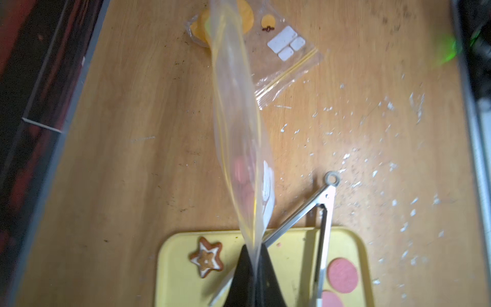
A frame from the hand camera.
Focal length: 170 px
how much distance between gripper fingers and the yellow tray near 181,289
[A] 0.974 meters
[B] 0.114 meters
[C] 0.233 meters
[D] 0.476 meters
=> C
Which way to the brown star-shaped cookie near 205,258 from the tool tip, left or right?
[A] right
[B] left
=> B
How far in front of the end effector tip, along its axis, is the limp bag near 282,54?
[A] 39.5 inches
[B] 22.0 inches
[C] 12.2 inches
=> C
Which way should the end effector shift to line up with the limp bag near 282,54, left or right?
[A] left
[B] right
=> B
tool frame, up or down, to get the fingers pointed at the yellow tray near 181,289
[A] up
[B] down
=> B
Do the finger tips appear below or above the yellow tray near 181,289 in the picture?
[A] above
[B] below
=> A
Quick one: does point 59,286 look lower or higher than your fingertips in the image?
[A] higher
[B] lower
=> B
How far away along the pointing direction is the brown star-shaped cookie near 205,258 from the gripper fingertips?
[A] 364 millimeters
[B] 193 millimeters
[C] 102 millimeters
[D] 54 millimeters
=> C
